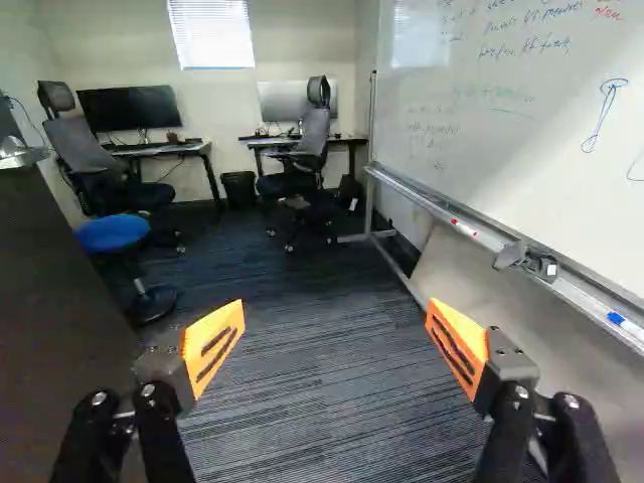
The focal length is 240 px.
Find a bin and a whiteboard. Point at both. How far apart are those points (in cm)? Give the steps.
Bin: pixel (238, 189), depth ≈ 274.6 cm
Whiteboard: pixel (523, 111), depth ≈ 64.6 cm
Offset in the image plane ≈ 162.6 cm
Depth offset = 274.6 - 64.6 = 210.0 cm
Distance = √(offset in the image plane² + depth offset²) = √(162.6² + 210.0²) = 265.6 cm
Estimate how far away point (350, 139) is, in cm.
250.7
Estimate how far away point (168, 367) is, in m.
0.11
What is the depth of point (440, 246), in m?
1.32
